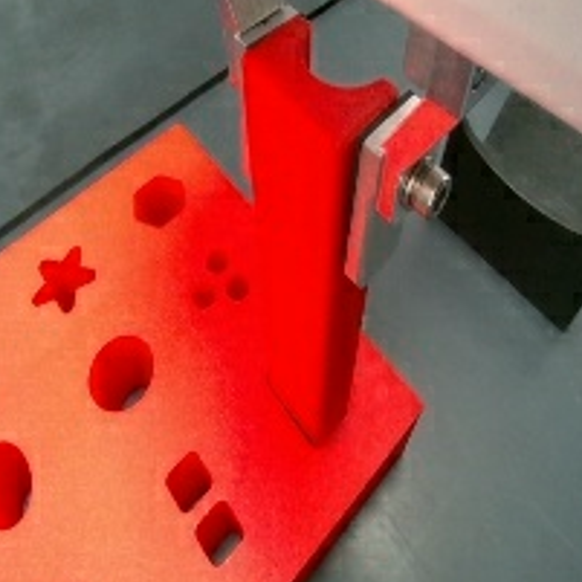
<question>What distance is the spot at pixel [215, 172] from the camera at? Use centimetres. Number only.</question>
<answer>31.4</answer>
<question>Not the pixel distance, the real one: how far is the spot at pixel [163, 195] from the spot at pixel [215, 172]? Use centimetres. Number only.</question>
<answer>4.1</answer>
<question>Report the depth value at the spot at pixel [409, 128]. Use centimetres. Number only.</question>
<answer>11.8</answer>
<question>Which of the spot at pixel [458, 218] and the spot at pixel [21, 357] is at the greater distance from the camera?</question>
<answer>spot at pixel [458, 218]</answer>
